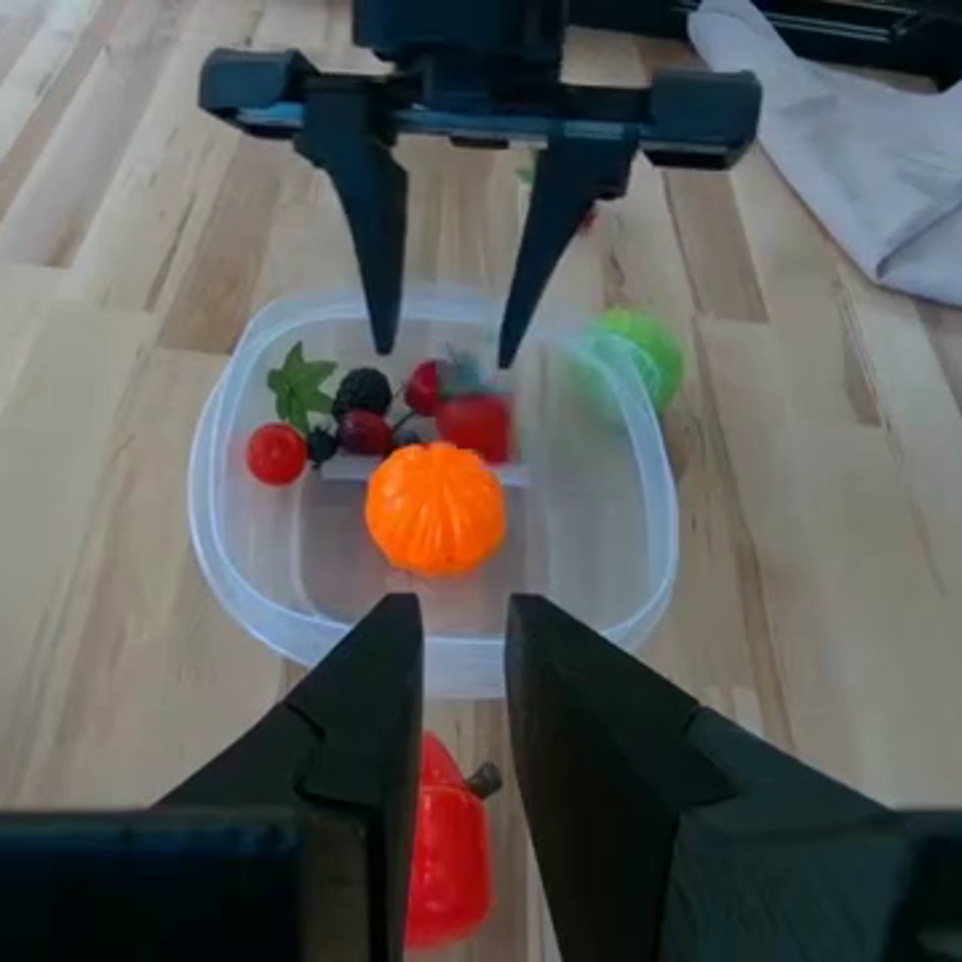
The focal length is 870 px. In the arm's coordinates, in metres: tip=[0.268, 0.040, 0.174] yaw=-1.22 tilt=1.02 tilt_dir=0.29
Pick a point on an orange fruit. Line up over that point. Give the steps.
Orange fruit: pixel (434, 509)
Going straight down, the gripper lands at: (374, 946)
Error right in the picture ≈ 0.016 m
Error up in the picture ≈ 0.136 m
Picture right, in the arm's axes = (cos(yaw), sin(yaw)) = (cos(-1.22), sin(-1.22)) = (0.344, -0.939)
Picture up, in the arm's axes = (-sin(yaw), cos(yaw)) = (0.939, 0.344)
Move = error right × picture right + error up × picture up = 0.016 × (0.344, -0.939) + 0.136 × (0.939, 0.344) = (0.133, 0.032) m
New position = tip + move = (0.268, 0.040) + (0.133, 0.032) = (0.401, 0.072) m
Length of the move = √(0.133² + 0.032²) = 0.137 m
Already lined up (within 0.02 m)? 0.137 ≥ 0.02, so no
